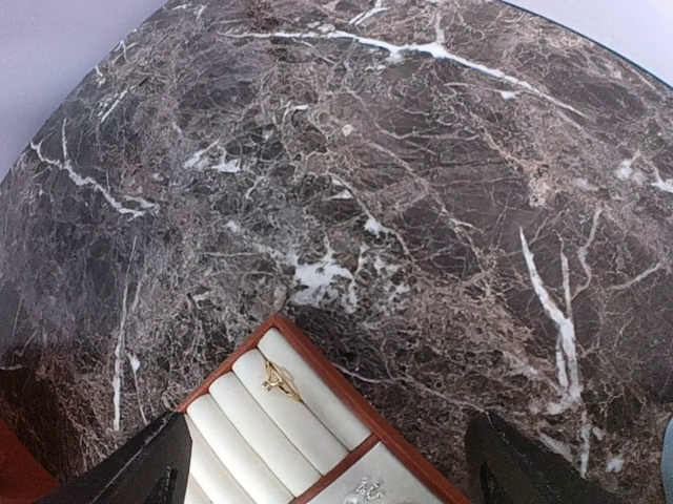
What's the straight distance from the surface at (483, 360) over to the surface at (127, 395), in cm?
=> 17.8 centimetres
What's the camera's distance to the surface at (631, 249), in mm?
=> 127 millimetres
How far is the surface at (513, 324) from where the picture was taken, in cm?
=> 13.3 centimetres
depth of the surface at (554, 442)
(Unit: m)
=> 0.111 metres
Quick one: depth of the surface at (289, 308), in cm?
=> 16.1 centimetres
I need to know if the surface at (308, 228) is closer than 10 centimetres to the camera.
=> no
